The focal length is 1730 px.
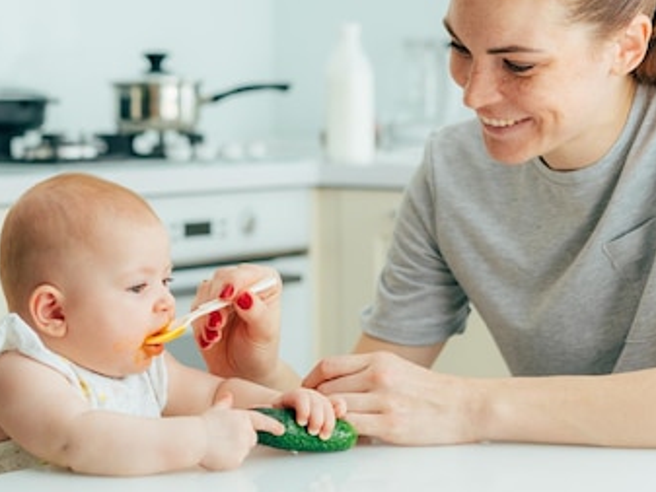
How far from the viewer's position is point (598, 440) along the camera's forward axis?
4.85 feet

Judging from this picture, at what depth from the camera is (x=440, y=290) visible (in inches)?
76.6

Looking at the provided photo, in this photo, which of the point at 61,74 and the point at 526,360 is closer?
the point at 526,360

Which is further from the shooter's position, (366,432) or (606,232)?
(606,232)

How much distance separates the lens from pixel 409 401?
1494 mm

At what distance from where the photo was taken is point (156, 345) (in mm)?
1504

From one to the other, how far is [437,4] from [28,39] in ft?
3.23

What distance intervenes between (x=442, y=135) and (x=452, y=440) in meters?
0.56

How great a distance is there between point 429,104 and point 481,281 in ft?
7.57

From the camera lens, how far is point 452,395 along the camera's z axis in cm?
150

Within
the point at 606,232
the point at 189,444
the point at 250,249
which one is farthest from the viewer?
the point at 250,249

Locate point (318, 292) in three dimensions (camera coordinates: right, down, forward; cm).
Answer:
(-2, 10, 370)

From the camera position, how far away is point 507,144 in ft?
5.61

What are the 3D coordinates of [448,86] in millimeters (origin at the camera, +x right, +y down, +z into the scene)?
(289, -383, 4148)

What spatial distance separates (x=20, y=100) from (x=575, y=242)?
1.86m

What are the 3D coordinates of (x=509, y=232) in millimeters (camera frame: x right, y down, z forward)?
(195, -15, 1870)

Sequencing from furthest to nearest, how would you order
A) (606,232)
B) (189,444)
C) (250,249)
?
(250,249) > (606,232) > (189,444)

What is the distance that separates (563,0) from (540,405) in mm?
419

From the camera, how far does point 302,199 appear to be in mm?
3625

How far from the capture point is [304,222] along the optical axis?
3633 millimetres

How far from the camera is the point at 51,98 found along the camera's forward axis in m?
3.57

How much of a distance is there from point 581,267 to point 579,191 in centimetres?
8
